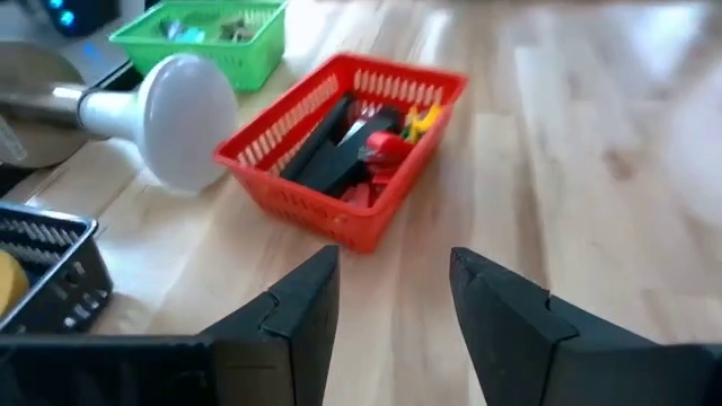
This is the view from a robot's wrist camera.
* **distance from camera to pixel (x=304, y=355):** 0.067 m
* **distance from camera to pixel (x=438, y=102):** 0.299 m
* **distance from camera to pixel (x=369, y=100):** 0.325 m
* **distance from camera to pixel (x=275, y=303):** 0.071 m
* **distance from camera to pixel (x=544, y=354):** 0.061 m
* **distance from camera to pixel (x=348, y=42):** 0.459 m
